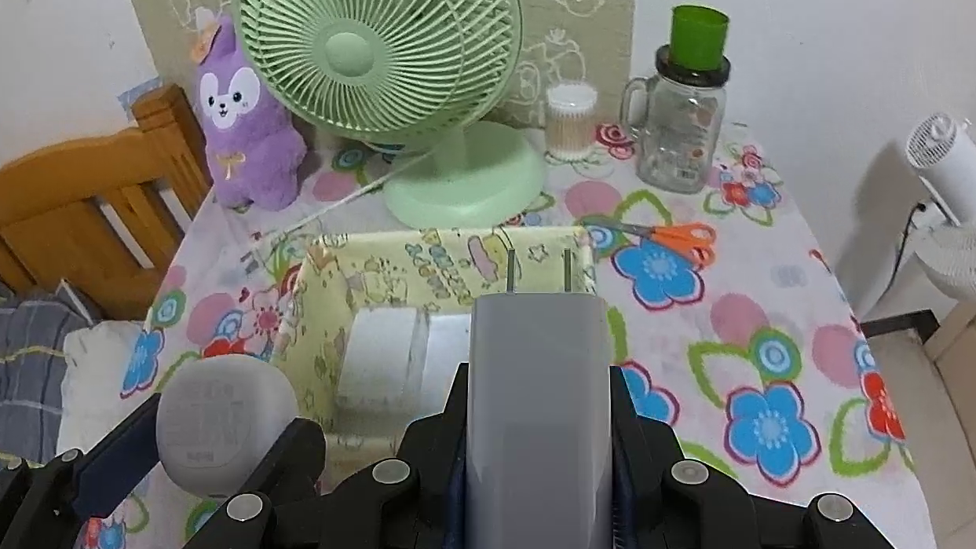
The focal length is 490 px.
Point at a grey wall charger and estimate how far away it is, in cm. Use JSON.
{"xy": [539, 428], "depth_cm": 8.3}
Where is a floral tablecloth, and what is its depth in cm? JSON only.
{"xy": [763, 334], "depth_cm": 37.2}
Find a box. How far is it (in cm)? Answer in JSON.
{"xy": [386, 349], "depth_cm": 33.2}
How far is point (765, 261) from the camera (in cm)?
42.5
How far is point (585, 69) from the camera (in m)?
0.535
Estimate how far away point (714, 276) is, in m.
0.416
